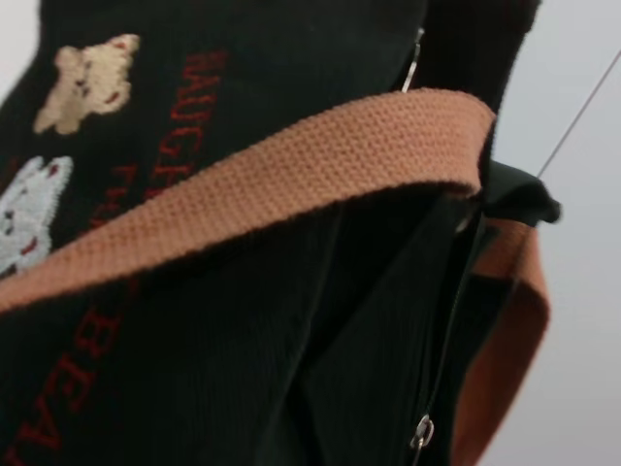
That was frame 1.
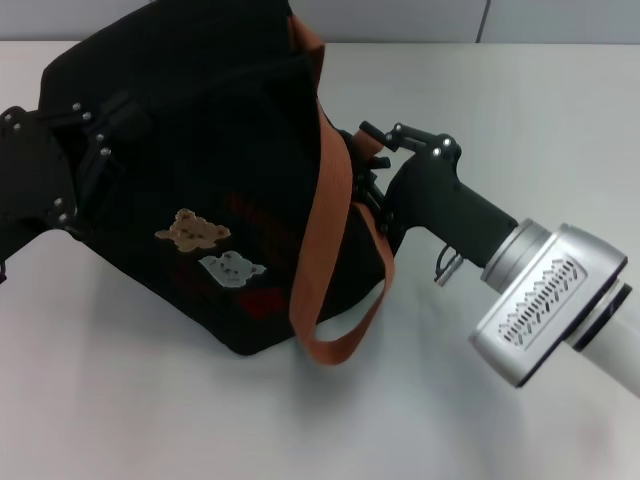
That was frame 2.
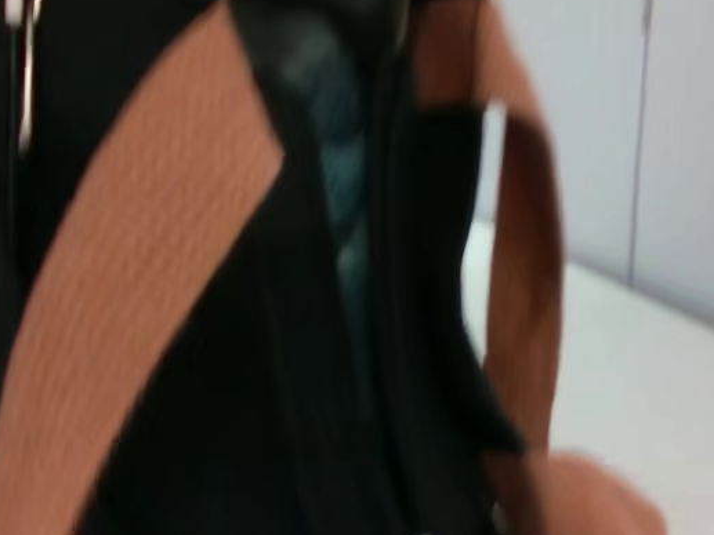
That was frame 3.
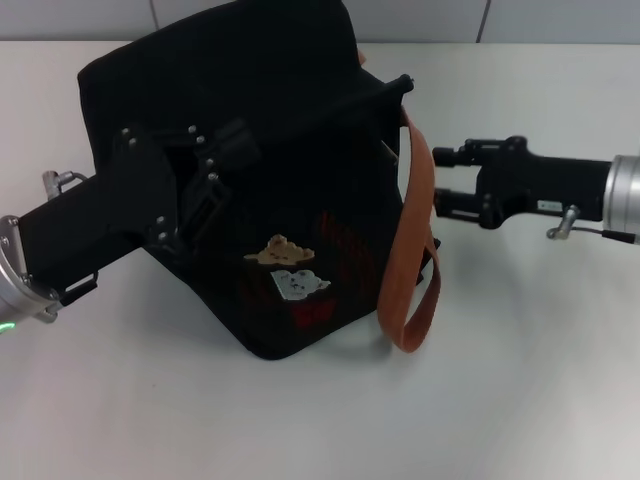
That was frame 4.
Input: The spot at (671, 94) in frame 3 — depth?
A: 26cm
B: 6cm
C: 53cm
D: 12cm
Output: C: 53cm
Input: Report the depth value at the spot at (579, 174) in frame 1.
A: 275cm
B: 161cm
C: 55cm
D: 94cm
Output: C: 55cm
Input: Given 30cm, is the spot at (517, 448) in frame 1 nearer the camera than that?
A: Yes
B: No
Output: B: No
